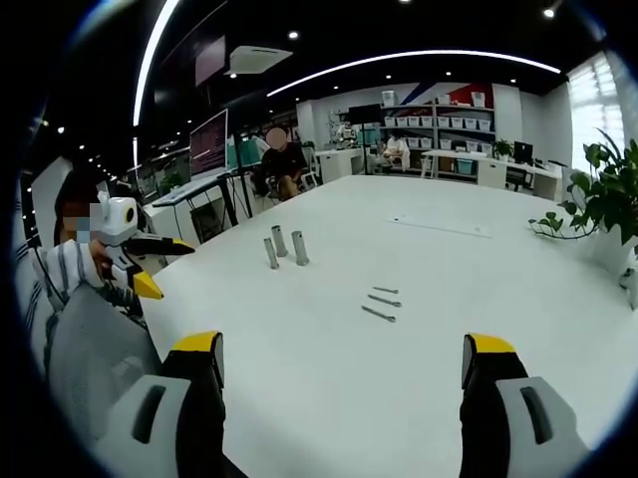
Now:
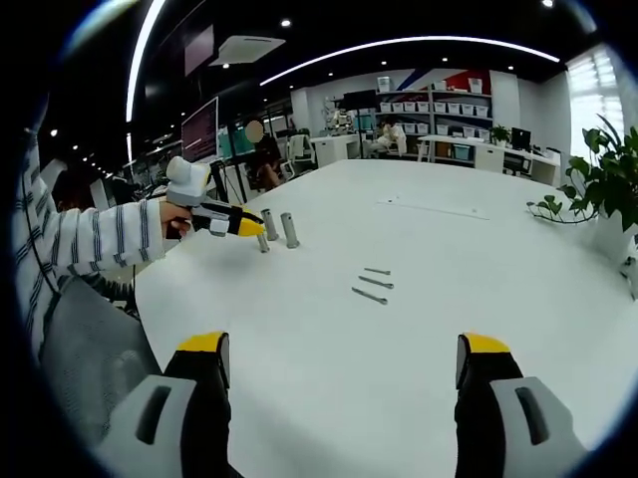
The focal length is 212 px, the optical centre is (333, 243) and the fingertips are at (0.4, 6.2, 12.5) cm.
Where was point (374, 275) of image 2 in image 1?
[382, 293]
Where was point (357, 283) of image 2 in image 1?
[366, 301]
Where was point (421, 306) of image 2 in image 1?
[427, 323]
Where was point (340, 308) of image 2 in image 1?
[348, 325]
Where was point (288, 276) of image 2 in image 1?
[297, 292]
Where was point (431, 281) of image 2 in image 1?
[436, 299]
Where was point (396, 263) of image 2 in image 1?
[403, 282]
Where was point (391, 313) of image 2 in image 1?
[398, 330]
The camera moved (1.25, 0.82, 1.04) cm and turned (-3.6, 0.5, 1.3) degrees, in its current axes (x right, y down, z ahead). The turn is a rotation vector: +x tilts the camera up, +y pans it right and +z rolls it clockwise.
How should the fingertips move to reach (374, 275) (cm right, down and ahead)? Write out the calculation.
In image 1: (382, 293)
Lens distortion: small
Corrected for the turn = (382, 293) rotated by (3.6, -0.5, -1.3) degrees = (380, 278)
Shift in x = 380 − 374 = 6 px, too small to triangulate
Depth by eye ≈ 29.8 cm
Right of the camera ≈ 5.9 cm
Down from the camera ≈ 4.6 cm
From the fingertips = (right, down, depth) − fingertips = (5.9, 4.6, 29.8) − (0.4, 6.2, 12.5) = (5.5, -1.6, 17.3) cm
Between the fingers? no
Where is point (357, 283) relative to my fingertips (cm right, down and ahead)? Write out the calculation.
In image 1: (366, 301)
Lens distortion: small
Corrected for the turn = (366, 301) rotated by (3.6, -0.5, -1.3) degrees = (365, 286)
Shift in x = 365 − 357 = 8 px, too small to triangulate
Depth by eye ≈ 28.9 cm
Right of the camera ≈ 3.4 cm
Down from the camera ≈ 5.6 cm
From the fingertips = (right, down, depth) − fingertips = (3.4, 5.6, 28.9) − (0.4, 6.2, 12.5) = (3.0, -0.6, 16.4) cm
Between the fingers? no
